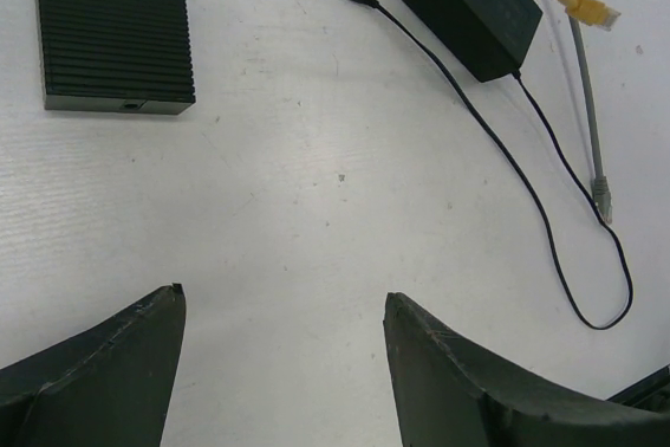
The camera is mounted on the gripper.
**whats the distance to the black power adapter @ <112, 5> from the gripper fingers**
170 mm

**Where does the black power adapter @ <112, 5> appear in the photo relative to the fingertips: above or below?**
above

